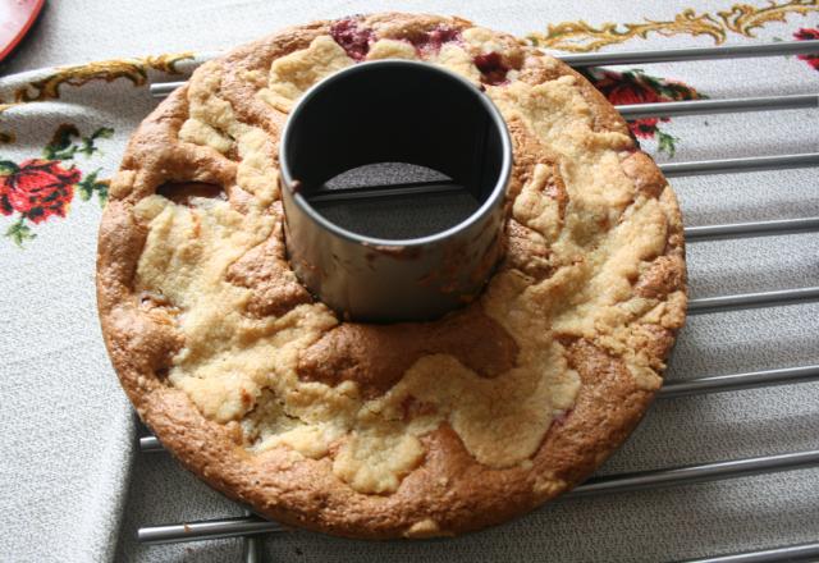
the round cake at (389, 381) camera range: 50.7 centimeters.
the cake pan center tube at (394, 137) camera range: 55.9 centimeters.
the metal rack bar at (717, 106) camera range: 66.4 centimeters.
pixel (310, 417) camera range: 50.4 centimeters.
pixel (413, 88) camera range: 52.5 centimeters.
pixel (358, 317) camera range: 51.9 centimeters.
